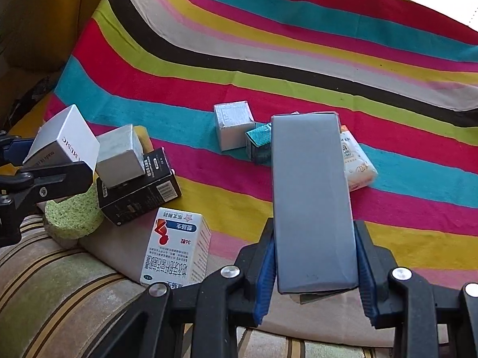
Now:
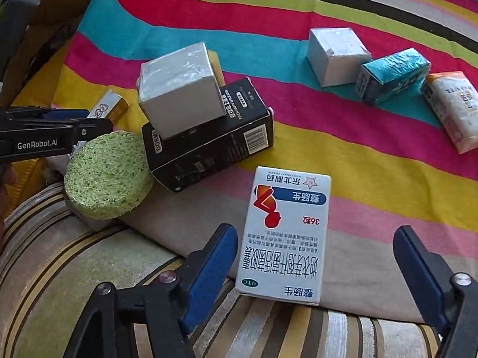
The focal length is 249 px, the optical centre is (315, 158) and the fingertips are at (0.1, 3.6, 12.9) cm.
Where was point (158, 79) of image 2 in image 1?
[104, 149]
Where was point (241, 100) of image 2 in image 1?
[155, 164]
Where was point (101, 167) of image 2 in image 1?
[70, 204]
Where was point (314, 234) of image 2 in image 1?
[186, 250]
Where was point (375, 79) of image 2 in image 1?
[253, 144]
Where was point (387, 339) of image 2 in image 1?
[249, 348]
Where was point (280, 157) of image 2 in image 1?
[185, 204]
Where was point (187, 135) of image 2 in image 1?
[122, 186]
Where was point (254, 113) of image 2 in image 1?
[162, 173]
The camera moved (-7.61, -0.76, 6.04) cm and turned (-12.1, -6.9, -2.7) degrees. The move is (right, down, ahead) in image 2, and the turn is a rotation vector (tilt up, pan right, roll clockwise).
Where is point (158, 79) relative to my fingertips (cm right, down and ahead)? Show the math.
Match in image 1: (104, 149)
Lens distortion: too large to triangulate
Estimated depth ≈ 11.1 cm
Right of the camera ≈ -8.5 cm
Down from the camera ≈ -4.3 cm
Offset = (right, down, depth) - fingertips = (-8.5, -4.3, 11.1) - (0.1, 3.6, 12.9) = (-8.6, -7.9, -1.8) cm
Is that point where the fingertips would close? no
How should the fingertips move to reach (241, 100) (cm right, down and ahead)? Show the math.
Match in image 1: (155, 164)
Lens distortion: too large to triangulate
Estimated depth ≈ 15.1 cm
Right of the camera ≈ -4.7 cm
Down from the camera ≈ -3.7 cm
Offset = (right, down, depth) - fingertips = (-4.7, -3.7, 15.1) - (0.1, 3.6, 12.9) = (-4.8, -7.3, 2.2) cm
Is that point where the fingertips would close? no
